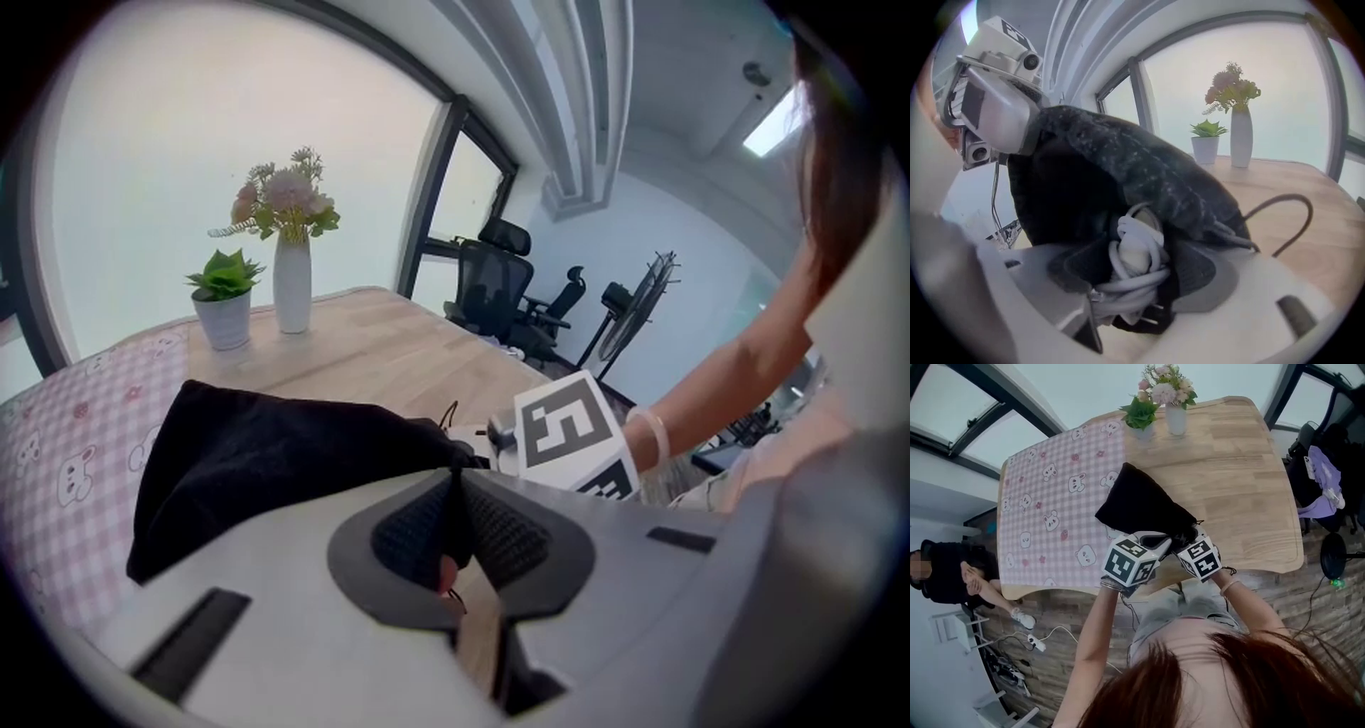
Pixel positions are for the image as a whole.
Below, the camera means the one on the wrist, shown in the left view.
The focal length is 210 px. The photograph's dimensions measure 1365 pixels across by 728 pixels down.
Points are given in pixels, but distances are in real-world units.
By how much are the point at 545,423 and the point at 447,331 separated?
0.510 metres

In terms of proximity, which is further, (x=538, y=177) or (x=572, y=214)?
(x=572, y=214)

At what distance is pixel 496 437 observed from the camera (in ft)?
0.502

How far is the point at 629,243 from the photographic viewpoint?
1910 millimetres

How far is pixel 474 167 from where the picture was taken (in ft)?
3.948

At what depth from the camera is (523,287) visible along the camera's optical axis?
4.546ft

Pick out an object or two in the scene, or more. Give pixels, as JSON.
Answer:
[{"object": "bag", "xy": [270, 457]}]

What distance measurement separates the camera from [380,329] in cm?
50.0

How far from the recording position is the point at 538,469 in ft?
0.358

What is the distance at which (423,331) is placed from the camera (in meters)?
0.565

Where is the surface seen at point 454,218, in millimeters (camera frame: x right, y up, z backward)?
(-5, 1034, -1370)

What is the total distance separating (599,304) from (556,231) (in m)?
1.039

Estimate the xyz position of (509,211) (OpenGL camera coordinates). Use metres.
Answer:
(0.489, 1.355, -1.658)

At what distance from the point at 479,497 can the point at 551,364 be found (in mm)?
2861

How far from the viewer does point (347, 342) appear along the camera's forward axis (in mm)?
413

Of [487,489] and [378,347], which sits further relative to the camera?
[378,347]

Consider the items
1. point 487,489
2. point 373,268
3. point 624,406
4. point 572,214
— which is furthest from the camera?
point 624,406
